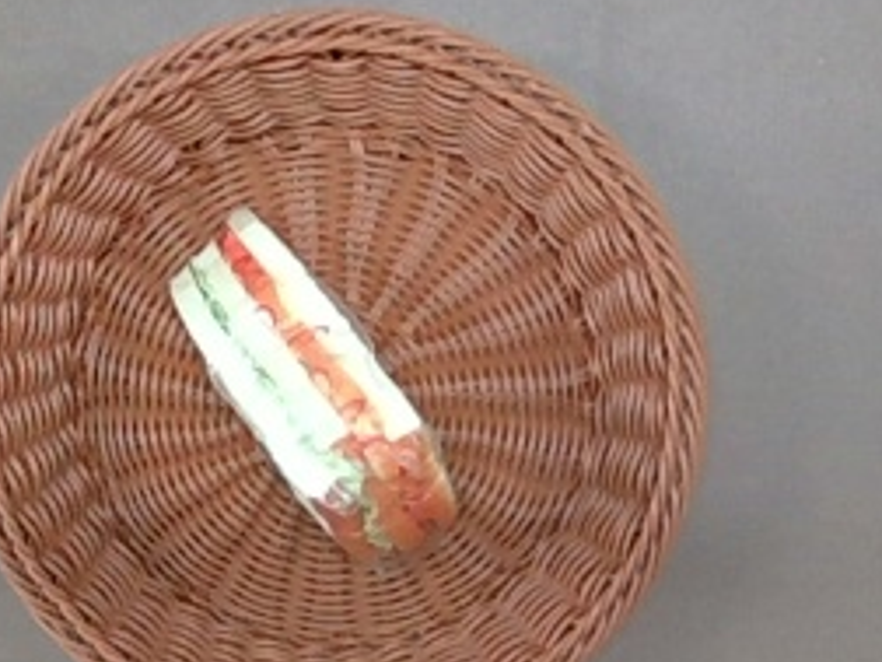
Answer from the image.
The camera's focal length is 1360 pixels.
Operator: The sandwich — how long is it?
a) 14.3 cm b) 29.1 cm c) 121.6 cm d) 59.5 cm
Robot: a
Operator: For this image, determine the depth of the sandwich.
a) 72.2 cm b) 31.6 cm c) 47.8 cm d) 20.9 cm
Robot: c
Operator: What gripper opening do I need for the sandwich?
a) 2.6 cm b) 1.3 cm c) 5.1 cm
Robot: c
Operator: Report the depth value at the basket.
a) 55.0 cm b) 109.5 cm
Robot: a
